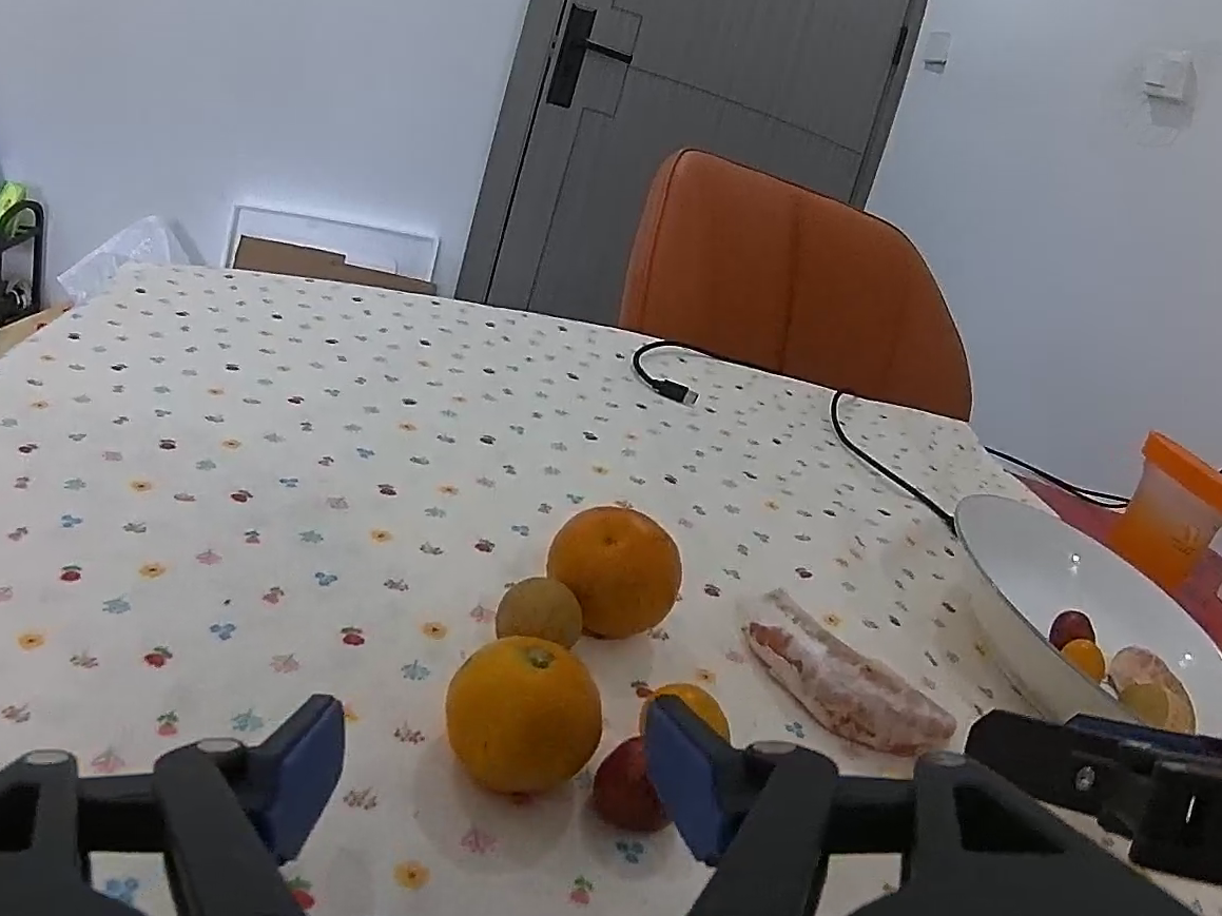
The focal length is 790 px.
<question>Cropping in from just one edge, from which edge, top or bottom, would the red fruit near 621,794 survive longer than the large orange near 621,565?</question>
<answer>Top</answer>
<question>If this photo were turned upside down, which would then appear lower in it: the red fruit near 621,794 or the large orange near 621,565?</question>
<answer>The large orange</answer>
